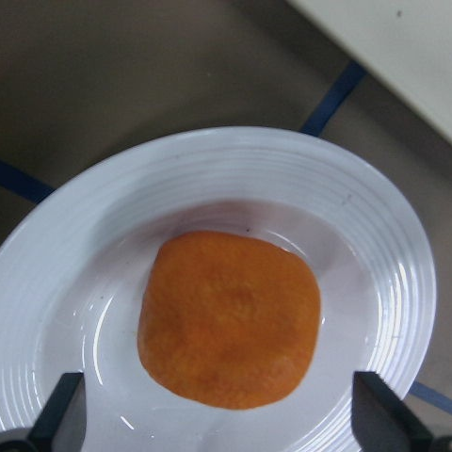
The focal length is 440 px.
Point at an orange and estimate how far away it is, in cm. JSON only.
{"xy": [231, 311], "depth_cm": 17.8}
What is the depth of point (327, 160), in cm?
18.4
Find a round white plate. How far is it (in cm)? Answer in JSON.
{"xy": [56, 306], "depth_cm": 18.9}
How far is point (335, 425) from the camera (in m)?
0.26
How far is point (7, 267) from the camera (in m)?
0.17
